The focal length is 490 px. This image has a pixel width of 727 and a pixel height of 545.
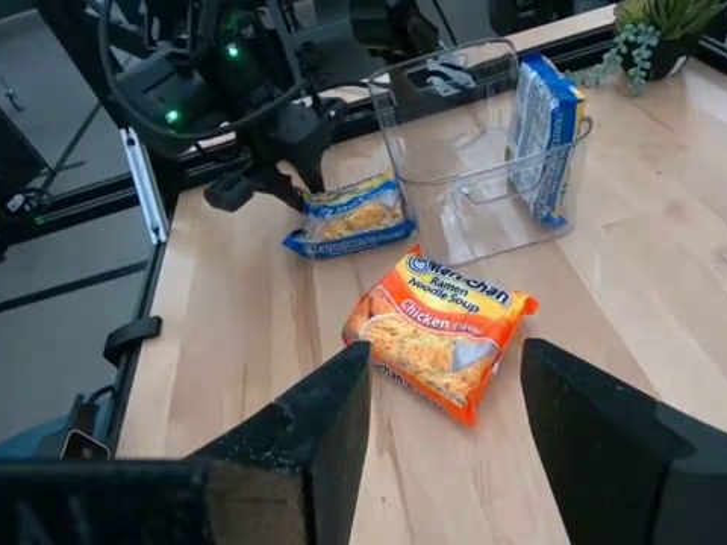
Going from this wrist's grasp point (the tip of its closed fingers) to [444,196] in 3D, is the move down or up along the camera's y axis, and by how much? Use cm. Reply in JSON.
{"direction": "up", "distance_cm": 8.0}

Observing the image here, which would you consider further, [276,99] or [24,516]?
[276,99]

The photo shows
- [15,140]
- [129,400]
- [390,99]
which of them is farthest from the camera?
[15,140]

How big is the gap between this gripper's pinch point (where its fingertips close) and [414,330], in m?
0.28

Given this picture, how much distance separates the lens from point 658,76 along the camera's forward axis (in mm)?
576

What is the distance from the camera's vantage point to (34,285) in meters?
2.38

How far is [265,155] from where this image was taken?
19.60 inches

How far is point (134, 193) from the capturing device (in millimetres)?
713

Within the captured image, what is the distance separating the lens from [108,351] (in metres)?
0.51

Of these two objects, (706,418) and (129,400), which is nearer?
(706,418)

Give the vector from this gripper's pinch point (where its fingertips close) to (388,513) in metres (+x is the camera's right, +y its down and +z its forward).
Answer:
(-0.002, 0.139, 0.212)

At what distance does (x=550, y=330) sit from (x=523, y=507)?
14.0 centimetres

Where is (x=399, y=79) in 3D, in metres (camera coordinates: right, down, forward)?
(0.043, -0.228, 0.578)

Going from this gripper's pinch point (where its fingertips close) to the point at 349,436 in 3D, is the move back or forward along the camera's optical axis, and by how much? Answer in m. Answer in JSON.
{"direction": "back", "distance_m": 0.027}

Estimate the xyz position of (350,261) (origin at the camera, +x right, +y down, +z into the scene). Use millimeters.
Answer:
(-12, -12, 505)

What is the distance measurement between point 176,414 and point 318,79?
2873 mm

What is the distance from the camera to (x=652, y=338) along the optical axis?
0.35 m

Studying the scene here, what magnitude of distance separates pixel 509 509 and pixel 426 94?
0.48m

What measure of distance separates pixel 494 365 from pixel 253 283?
0.902 feet

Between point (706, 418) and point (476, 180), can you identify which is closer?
point (706, 418)

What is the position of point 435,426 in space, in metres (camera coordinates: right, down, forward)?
(0.053, 0.112, 0.353)

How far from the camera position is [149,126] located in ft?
1.40

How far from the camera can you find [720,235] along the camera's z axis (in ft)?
1.31

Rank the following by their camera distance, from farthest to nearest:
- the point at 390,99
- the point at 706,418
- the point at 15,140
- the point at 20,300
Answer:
the point at 15,140
the point at 20,300
the point at 390,99
the point at 706,418

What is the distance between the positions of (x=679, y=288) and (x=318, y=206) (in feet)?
1.18

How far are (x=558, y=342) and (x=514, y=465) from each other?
10.5 centimetres

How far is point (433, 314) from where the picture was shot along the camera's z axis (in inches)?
15.15
